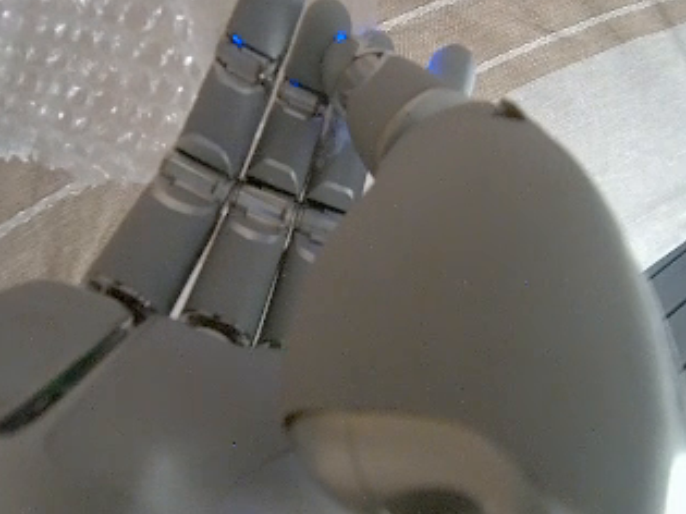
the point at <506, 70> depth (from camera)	0.80 metres.
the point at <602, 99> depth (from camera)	0.88 metres.
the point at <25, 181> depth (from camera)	0.59 metres.
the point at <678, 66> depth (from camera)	0.94 metres.
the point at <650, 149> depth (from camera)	0.95 metres.
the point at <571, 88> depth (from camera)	0.85 metres.
